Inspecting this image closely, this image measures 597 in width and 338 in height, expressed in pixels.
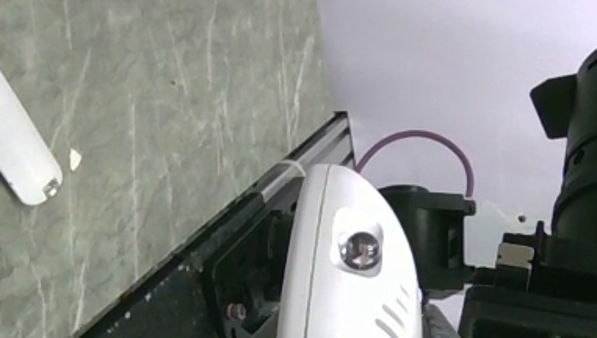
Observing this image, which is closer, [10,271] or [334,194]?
[334,194]

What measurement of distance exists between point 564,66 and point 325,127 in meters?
0.25

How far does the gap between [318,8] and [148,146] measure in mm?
385

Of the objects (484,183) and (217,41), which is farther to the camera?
(484,183)

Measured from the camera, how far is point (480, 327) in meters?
0.16

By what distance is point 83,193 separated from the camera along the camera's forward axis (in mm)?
333

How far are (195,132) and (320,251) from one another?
1.167ft

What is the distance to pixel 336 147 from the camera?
28.61 inches

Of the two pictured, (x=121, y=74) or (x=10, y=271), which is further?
(x=121, y=74)

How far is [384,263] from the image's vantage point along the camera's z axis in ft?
0.31

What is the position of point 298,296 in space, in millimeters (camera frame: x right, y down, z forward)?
(0, 17, 89)

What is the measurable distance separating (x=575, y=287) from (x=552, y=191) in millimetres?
589

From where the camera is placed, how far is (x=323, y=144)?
0.69 m

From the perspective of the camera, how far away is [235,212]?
483 mm

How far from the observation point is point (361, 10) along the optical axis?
0.72 meters

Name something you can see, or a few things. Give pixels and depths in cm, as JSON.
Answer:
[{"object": "remote", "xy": [337, 279], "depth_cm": 9.0}]

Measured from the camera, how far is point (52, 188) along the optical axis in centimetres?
30.4

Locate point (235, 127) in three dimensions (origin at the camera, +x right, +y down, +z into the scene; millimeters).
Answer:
(-42, -29, 499)
